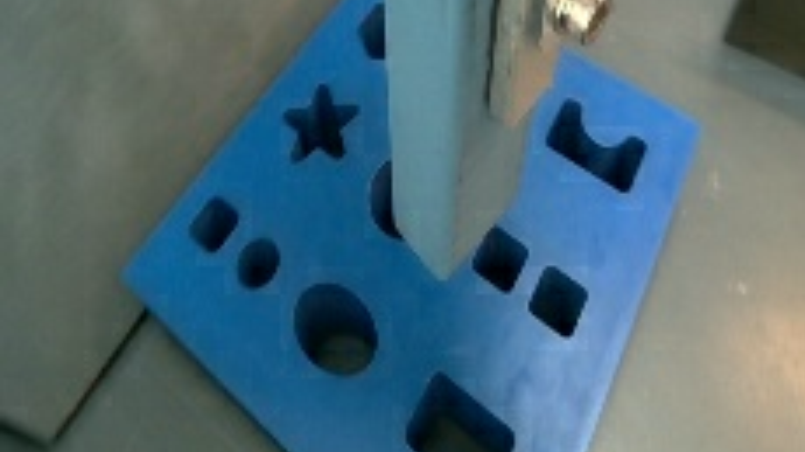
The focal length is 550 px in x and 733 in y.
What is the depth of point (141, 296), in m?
0.278
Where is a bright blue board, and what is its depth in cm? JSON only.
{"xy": [495, 376], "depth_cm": 25.2}
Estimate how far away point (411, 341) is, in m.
0.262
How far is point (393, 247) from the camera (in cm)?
28.5
